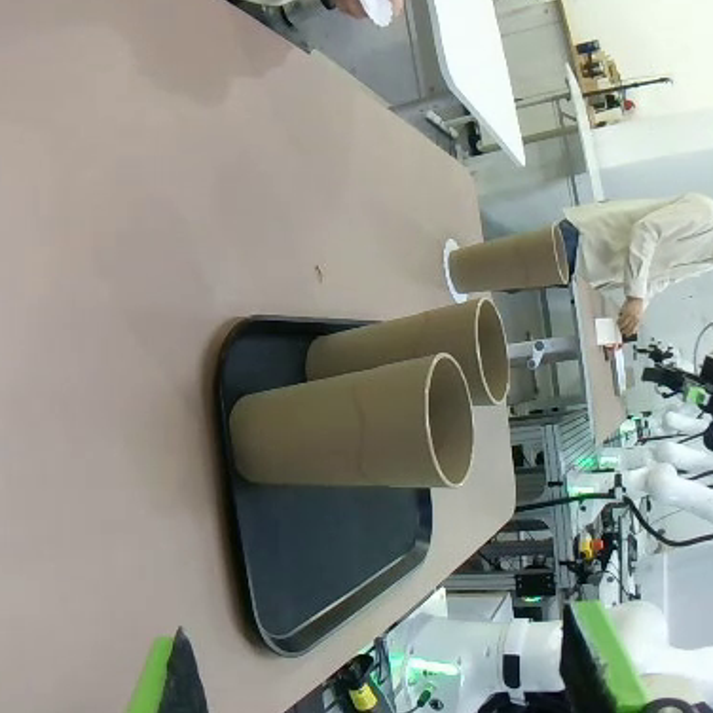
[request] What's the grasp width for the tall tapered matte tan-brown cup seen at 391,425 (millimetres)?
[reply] 71 millimetres
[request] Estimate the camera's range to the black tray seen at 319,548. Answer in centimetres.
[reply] 57.0 centimetres
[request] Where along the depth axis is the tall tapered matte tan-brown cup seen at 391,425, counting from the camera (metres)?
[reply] 0.410 metres
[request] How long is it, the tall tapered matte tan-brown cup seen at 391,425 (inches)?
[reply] 6.6 inches
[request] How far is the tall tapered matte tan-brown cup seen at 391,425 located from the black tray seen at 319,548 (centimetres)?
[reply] 20.8 centimetres
